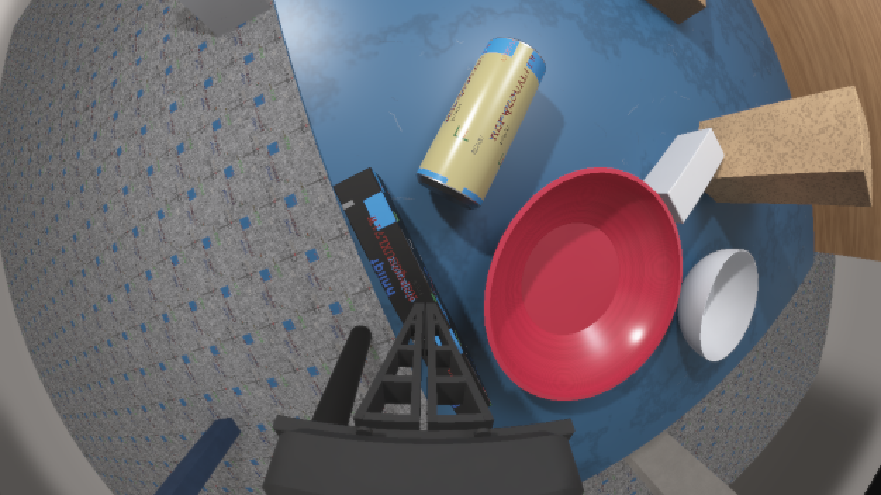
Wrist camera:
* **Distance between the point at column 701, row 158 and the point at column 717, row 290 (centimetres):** 19 cm
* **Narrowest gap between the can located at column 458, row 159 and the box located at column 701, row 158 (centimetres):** 14 cm
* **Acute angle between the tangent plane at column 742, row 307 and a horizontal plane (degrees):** 81 deg
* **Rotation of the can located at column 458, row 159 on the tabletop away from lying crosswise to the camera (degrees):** 63 deg
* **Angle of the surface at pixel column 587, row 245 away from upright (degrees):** 90 deg
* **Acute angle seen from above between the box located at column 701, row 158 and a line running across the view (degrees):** 42 deg
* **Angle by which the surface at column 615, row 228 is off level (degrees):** 39 deg
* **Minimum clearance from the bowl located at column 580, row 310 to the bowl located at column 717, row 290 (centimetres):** 3 cm
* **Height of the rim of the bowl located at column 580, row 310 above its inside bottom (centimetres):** 5 cm
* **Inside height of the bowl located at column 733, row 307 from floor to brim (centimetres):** 6 cm
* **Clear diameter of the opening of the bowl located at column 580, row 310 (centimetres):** 19 cm
